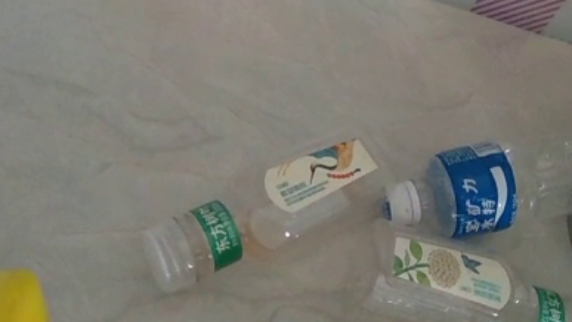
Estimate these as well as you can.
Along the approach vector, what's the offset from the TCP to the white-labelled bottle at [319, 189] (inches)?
9.0
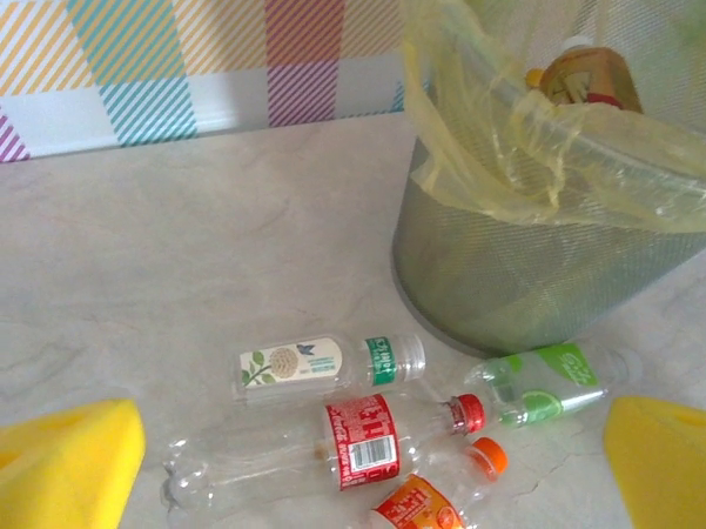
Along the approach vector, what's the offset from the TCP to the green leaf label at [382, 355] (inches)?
9.3
